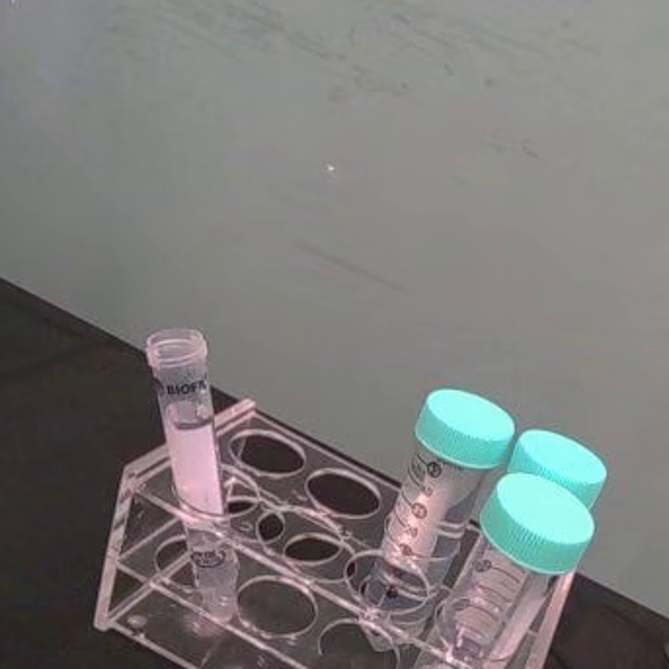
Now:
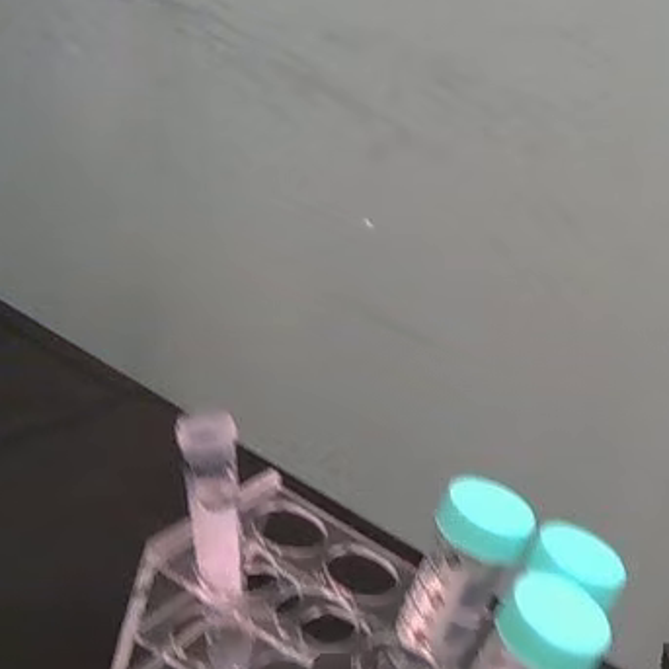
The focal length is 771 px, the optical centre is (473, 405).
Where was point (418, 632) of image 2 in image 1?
[404, 547]
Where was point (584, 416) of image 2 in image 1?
[558, 354]
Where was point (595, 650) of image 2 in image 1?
[582, 541]
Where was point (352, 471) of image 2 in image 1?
[329, 423]
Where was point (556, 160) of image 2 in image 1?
[519, 94]
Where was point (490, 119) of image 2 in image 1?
[450, 54]
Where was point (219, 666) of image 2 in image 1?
[206, 592]
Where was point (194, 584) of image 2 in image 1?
[173, 506]
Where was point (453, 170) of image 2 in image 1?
[415, 109]
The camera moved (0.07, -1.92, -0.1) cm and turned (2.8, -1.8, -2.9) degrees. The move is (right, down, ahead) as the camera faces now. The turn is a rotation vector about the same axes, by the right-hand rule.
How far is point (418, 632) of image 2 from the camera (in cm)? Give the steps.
Match in image 1: (404, 547)
Lens distortion: small
With the camera's turn undone = (404, 547) rotated by (-2.8, 1.8, 2.9) degrees = (420, 583)
Parallax in y = 583 − 632 = -49 px
Pixels from centre = 583 − 405 = 178 px
Depth = (focal length × move down − pixels from centre × move ahead) ÷ parallax = (771 × (-1.92) − 178 × (-0.1)) ÷ (-49) = (-1480.32 − (-17.8)) ÷ (-49) = -1462.52 ÷ (-49) = 29.8 cm
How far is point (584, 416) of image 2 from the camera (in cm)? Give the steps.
Match in image 1: (558, 354)
Lens distortion: small
With the camera's turn undone = (558, 354) rotated by (-2.8, 1.8, 2.9) degrees = (584, 397)
Parallax in y = 397 − 416 = -19 px
Pixels from centre = 397 − 405 = -8 px
Depth = (focal length × move down − pixels from centre × move ahead) ÷ parallax = (771 × (-1.92) − (-8) × (-0.1)) ÷ (-19) = (-1480.32 − 0.8) ÷ (-19) = -1481.12 ÷ (-19) = 78.0 cm
